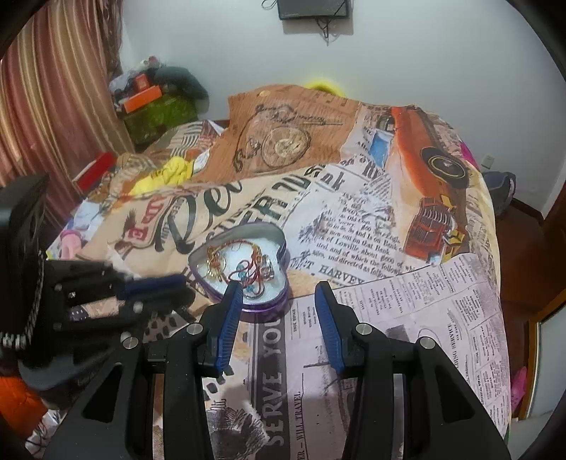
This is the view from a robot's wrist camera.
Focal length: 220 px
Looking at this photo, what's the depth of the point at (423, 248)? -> 21.7 centimeters
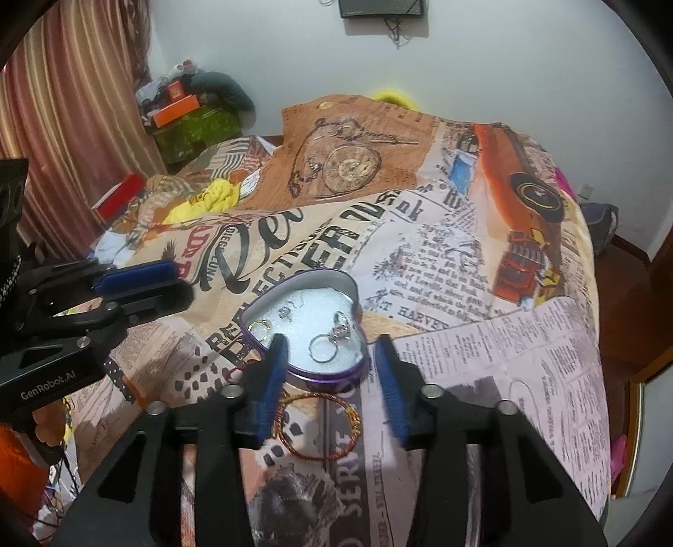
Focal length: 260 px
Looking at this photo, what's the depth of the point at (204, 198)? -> 55.5 centimeters
